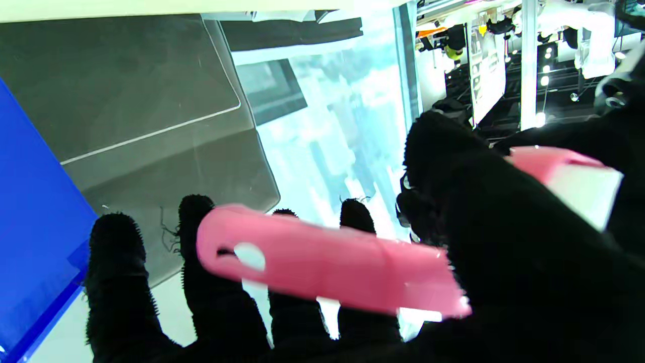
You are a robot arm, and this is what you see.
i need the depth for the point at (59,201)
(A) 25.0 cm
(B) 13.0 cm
(A)
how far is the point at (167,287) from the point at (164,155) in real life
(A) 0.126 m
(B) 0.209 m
(B)
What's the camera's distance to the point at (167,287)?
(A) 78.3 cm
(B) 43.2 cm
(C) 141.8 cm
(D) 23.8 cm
(B)
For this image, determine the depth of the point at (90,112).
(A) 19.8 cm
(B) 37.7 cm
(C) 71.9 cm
(B)
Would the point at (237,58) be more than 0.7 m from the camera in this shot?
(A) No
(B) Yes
(A)
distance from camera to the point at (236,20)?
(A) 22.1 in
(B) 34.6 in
(A)
